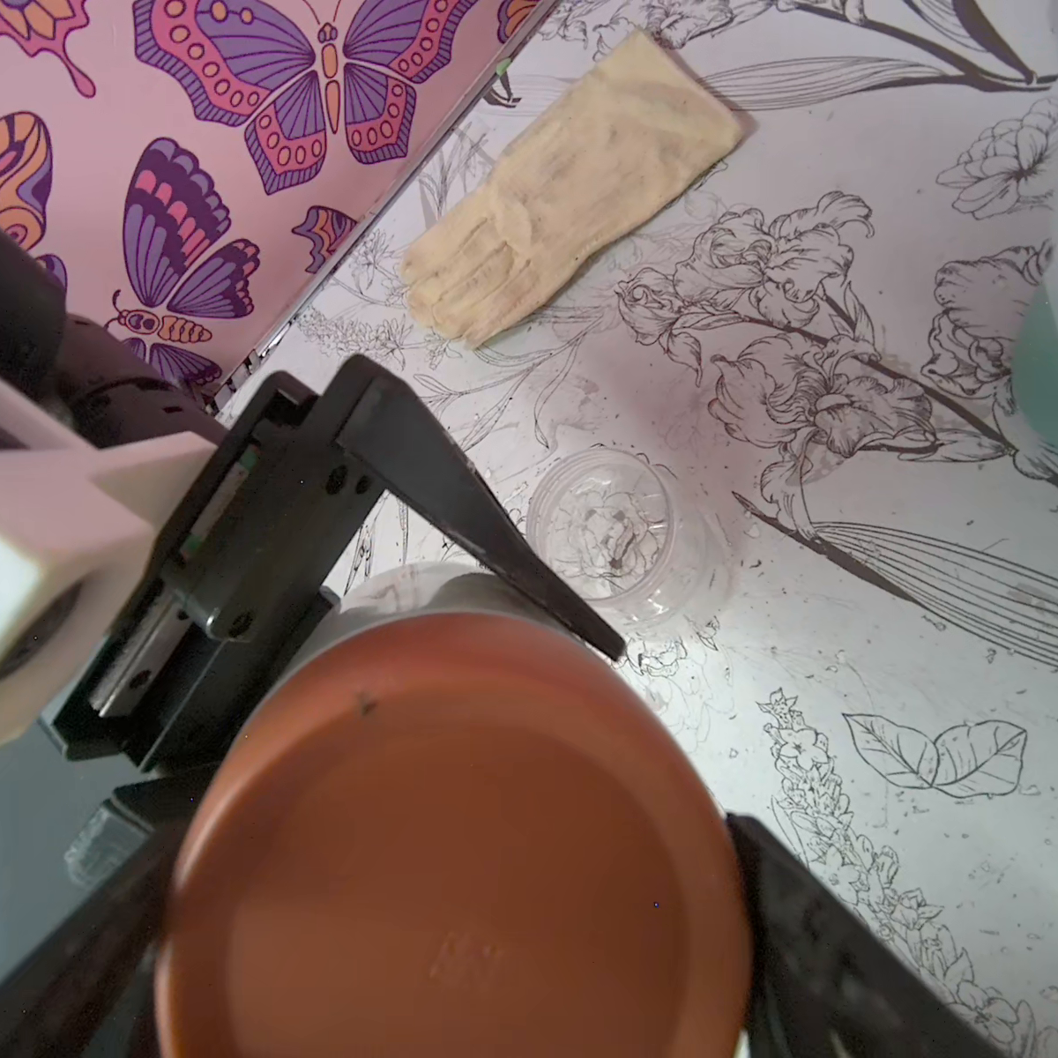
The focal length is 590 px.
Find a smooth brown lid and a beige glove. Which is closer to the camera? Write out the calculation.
Smooth brown lid: pixel (461, 875), depth ≈ 7.7 cm
Beige glove: pixel (637, 130), depth ≈ 42.0 cm
Comparison: 7.7 < 42.0
Closer: smooth brown lid
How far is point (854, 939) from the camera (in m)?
0.069
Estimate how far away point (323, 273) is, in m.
0.605
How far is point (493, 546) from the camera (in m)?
0.132
